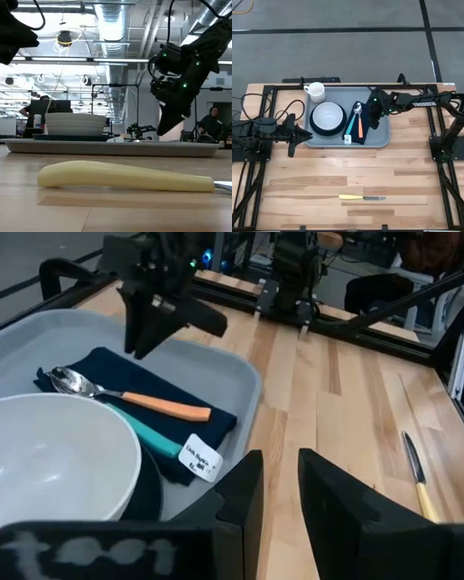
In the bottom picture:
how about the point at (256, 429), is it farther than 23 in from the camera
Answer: No
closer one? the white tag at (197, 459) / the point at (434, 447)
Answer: The white tag at (197, 459)
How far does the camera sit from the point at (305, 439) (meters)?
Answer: 0.423 m
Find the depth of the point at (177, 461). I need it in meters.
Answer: 0.338 m
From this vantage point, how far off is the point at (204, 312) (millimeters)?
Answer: 353 mm
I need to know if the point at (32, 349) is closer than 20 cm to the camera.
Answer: No
